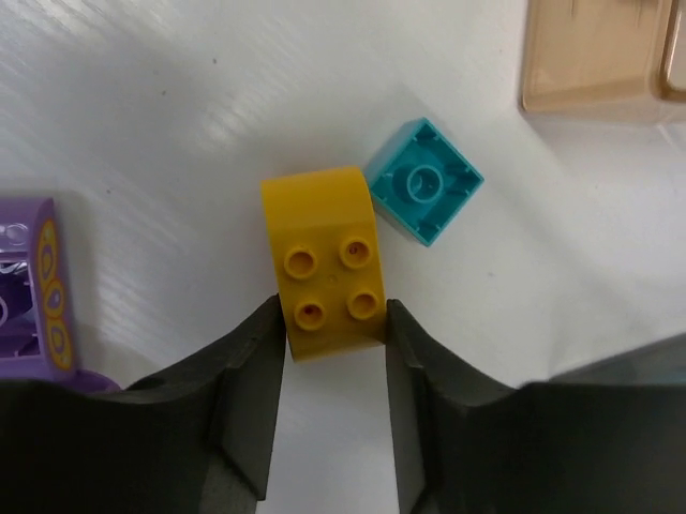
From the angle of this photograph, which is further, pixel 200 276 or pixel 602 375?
pixel 602 375

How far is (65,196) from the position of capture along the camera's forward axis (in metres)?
0.14

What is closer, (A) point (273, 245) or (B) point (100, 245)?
(A) point (273, 245)

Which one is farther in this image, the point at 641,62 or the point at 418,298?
the point at 418,298

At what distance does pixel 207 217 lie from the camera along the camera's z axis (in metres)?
0.15

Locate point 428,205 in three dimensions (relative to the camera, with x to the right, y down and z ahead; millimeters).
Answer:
(26, -17, 147)

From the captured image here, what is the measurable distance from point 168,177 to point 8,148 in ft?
0.16

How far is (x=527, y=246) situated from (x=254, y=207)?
0.12m

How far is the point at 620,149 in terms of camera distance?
0.605ft

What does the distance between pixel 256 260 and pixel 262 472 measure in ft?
0.25

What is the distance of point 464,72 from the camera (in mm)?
161

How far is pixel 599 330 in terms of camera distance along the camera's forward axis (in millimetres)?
203

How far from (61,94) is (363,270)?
110 mm

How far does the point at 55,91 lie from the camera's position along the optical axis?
13.0 centimetres

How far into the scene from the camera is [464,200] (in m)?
0.14

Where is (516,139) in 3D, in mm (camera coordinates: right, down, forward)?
(67, -47, 171)

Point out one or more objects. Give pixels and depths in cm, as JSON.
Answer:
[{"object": "amber bin", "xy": [579, 64], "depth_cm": 13.6}, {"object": "yellow brick", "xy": [322, 257], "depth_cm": 12.3}, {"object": "cyan brick", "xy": [423, 182], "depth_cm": 14.6}]

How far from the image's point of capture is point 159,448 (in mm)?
53
